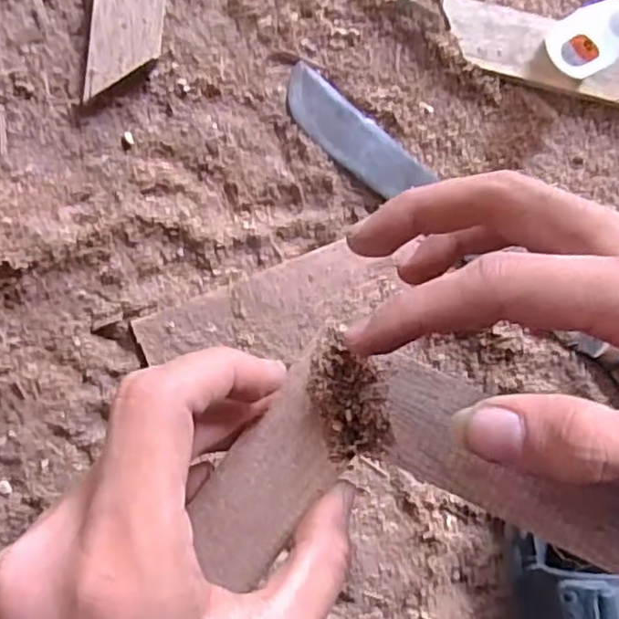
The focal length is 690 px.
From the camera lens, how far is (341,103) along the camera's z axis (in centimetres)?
38.7

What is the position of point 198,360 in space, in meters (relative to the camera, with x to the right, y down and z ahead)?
(-0.029, 0.013, 0.177)

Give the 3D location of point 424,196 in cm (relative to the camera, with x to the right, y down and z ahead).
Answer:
(3.7, -3.6, 22.4)

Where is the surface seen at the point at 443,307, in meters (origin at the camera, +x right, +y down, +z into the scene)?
(0.038, -0.001, 0.197)

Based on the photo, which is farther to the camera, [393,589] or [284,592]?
[393,589]

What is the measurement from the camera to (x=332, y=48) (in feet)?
1.275

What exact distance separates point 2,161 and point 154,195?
3.04 inches

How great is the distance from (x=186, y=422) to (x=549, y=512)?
12.5 centimetres

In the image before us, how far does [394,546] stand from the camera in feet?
1.330

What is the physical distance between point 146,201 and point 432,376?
0.206 meters

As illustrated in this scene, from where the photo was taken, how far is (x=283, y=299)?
0.385 meters

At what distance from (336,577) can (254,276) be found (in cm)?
20.8

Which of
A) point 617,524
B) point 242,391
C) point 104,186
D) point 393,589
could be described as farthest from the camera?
point 393,589

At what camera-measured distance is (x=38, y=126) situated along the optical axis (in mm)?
355

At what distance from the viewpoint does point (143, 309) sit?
14.58 inches

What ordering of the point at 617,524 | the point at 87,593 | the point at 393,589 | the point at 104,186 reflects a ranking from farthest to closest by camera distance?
the point at 393,589
the point at 104,186
the point at 617,524
the point at 87,593

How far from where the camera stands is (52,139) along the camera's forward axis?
35.7 centimetres

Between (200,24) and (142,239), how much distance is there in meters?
0.120

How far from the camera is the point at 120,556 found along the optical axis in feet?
0.476

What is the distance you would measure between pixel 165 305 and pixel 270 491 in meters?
0.170

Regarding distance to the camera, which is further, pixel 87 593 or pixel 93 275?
pixel 93 275

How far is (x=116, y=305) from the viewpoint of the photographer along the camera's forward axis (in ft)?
1.211

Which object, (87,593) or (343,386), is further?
(343,386)
